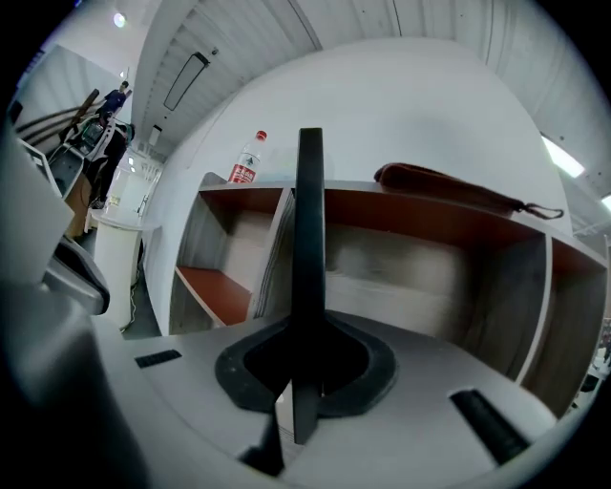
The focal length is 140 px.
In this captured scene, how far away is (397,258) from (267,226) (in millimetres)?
291

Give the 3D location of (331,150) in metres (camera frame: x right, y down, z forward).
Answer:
(0.061, -0.229, 0.326)

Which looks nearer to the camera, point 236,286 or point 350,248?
point 350,248

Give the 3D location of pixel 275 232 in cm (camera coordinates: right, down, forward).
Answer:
(-3.7, -1.0, 16.5)

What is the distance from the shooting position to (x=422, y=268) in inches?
7.70

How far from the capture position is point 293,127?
42.0cm

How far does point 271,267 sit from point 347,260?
0.143m

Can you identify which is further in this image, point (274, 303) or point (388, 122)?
point (388, 122)

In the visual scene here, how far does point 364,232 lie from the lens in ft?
0.816

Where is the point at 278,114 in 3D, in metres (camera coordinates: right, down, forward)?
(-0.126, -0.549, 0.498)

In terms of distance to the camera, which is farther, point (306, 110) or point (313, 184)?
point (306, 110)

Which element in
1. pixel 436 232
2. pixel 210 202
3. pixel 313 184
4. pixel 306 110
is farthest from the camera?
pixel 306 110

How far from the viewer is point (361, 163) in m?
0.283

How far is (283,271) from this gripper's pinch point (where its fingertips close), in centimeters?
8.7

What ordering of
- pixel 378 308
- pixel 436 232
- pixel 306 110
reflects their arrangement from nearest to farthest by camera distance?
pixel 436 232 < pixel 378 308 < pixel 306 110

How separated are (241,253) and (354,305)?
313mm

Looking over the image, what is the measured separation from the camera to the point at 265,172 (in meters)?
0.416

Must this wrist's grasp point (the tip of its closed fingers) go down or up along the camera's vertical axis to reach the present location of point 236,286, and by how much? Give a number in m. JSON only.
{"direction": "down", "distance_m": 0.062}

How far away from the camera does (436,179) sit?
0.287ft

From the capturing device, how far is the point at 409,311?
0.190m

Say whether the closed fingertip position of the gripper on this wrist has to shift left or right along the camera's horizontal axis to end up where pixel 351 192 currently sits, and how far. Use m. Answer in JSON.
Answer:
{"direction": "right", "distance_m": 0.052}

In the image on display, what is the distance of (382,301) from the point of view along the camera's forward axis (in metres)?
0.212

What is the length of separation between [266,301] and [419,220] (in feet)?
0.698

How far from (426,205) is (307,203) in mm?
114

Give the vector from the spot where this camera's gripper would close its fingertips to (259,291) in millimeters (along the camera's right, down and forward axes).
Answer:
(-49, 6, 52)

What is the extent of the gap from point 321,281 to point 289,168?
0.365 metres

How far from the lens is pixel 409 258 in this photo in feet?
0.683
